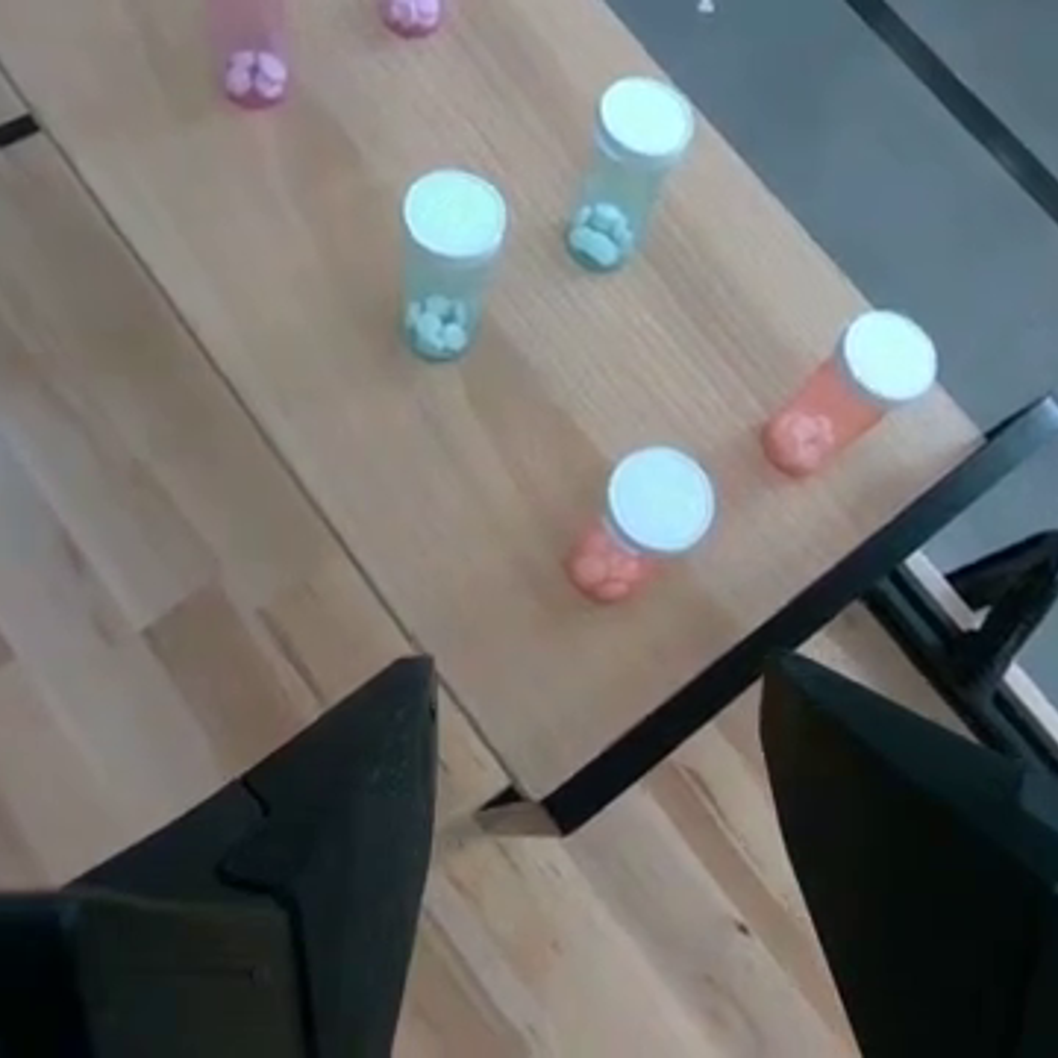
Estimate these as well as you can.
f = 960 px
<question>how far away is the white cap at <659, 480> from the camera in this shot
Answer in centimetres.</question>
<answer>Roughly 23.2 centimetres.</answer>
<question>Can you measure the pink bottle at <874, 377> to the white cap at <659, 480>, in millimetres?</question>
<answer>It's about 68 millimetres.</answer>
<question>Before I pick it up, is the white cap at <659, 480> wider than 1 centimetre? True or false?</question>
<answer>true</answer>
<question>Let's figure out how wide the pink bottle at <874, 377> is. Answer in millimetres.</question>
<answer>22 millimetres wide.</answer>
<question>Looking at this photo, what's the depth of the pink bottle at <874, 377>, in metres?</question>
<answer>Approximately 0.251 metres.</answer>
